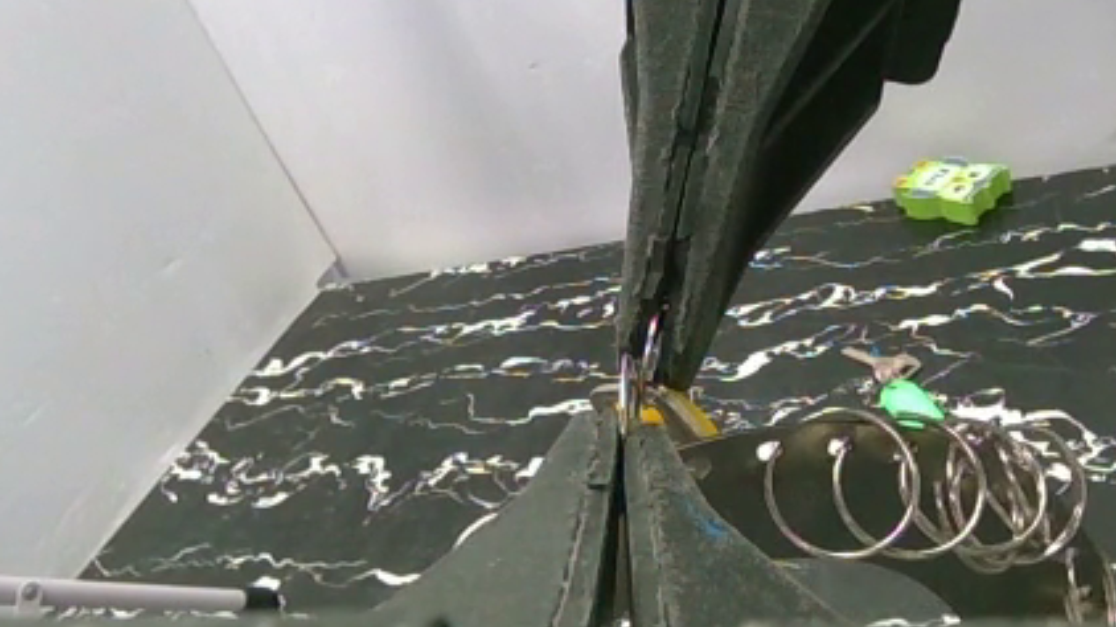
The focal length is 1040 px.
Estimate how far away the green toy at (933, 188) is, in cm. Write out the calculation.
Actual span ≈ 7.4 cm
Edges: (895, 184), (1002, 196)
Span in pixels = sqrt((1002 - 895)^2 + (196 - 184)^2) = 108 px
Depth = focal length * actual span / span in pixels = 1040 * 7.4 / 108 = 71.3 cm
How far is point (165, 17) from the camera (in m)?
0.849
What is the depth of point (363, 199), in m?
0.956
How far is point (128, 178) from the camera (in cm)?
80.5
